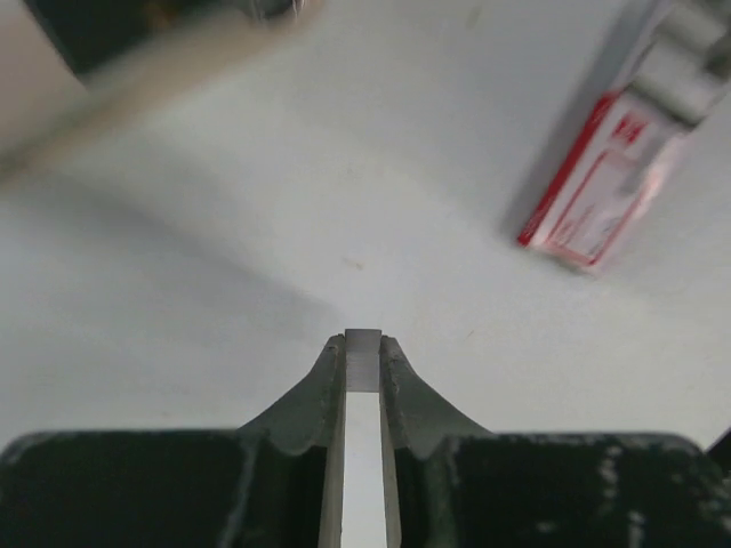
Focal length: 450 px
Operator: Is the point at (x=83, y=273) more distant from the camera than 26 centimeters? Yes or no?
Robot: No
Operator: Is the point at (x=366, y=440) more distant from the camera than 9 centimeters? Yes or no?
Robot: Yes
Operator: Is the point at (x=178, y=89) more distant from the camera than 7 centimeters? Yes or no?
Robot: Yes
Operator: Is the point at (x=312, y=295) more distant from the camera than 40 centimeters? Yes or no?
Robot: No
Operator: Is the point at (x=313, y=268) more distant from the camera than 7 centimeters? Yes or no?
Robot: Yes
